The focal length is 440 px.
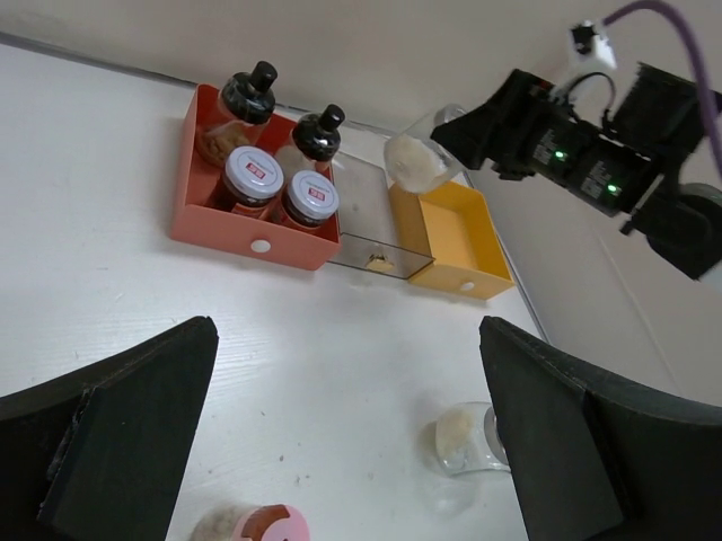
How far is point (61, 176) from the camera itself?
0.437 metres

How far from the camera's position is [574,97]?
0.421 m

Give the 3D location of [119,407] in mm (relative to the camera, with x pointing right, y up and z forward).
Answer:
(-51, -27, 92)

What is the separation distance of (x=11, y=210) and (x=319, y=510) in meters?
0.403

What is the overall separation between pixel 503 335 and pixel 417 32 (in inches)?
26.86

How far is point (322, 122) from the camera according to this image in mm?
518

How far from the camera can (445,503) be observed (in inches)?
20.59

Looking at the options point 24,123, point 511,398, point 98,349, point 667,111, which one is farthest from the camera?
point 24,123

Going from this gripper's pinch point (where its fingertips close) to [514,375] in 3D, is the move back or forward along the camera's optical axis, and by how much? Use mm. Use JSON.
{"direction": "back", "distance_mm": 33}

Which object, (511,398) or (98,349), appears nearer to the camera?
(511,398)

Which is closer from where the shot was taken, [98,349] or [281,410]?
[98,349]

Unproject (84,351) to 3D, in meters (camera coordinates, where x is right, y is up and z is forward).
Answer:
(-0.242, -0.064, 0.378)

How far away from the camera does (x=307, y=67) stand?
0.668 metres

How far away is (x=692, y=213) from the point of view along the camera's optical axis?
341mm

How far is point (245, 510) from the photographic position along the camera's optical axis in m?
0.394

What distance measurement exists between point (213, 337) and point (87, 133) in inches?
17.58

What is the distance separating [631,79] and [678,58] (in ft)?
0.228

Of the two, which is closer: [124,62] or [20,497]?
[20,497]

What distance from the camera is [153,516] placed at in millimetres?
107

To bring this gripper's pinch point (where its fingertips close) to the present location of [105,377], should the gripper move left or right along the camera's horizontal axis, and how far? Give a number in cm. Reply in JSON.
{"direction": "left", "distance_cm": 4.9}

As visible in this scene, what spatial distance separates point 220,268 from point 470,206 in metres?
0.513

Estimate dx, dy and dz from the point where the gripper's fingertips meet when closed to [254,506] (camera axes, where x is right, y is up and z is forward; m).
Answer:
(-0.094, -0.194, 0.251)

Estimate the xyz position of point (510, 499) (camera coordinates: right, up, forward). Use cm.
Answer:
(19.6, -29.8, 58.5)

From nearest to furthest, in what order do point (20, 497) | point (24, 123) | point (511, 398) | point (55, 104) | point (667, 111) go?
point (20, 497) → point (511, 398) → point (667, 111) → point (24, 123) → point (55, 104)

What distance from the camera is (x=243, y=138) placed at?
0.520 m

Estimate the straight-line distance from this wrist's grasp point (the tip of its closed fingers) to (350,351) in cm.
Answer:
40.5

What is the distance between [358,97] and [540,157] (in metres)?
0.433
